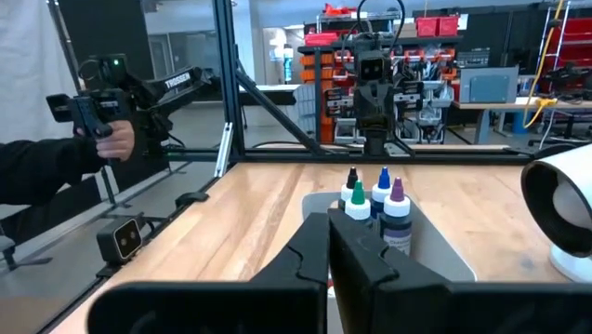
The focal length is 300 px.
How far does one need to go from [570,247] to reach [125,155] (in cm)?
60.7

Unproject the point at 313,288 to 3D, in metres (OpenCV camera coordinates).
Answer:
(0.002, 0.014, 0.035)

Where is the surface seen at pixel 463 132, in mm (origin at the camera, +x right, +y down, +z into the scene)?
(1679, -344, 2986)

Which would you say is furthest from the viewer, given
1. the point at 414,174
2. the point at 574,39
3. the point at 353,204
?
the point at 574,39

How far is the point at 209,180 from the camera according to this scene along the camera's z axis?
0.69 metres

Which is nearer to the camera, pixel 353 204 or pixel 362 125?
pixel 353 204

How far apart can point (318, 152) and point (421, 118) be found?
67.29 inches

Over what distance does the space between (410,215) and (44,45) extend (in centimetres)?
256.3

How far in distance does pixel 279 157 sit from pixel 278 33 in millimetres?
4121

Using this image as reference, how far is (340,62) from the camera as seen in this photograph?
7.664ft

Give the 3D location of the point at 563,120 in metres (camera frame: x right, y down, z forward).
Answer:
(2.740, -0.475, 3.024)

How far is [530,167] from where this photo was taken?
0.34 metres

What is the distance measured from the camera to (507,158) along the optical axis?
69.6cm

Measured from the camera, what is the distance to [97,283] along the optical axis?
1.211 ft

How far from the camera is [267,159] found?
796mm

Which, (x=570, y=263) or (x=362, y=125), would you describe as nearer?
(x=570, y=263)

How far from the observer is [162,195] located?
2.67m

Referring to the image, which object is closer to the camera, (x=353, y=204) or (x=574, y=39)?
(x=353, y=204)

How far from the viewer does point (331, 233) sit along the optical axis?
8.7 cm

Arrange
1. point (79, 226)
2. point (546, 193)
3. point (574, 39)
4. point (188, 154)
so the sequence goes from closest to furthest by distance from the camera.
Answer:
point (546, 193) < point (188, 154) < point (79, 226) < point (574, 39)

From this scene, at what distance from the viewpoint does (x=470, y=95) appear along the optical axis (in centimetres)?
208.5

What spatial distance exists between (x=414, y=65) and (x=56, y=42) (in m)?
2.48

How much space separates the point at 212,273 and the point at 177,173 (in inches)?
120.77
